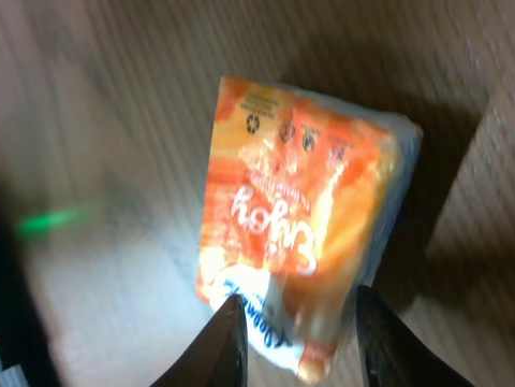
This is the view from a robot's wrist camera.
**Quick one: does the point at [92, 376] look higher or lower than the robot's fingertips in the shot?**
lower

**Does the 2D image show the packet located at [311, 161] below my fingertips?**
no

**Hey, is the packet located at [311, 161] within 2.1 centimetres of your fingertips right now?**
no

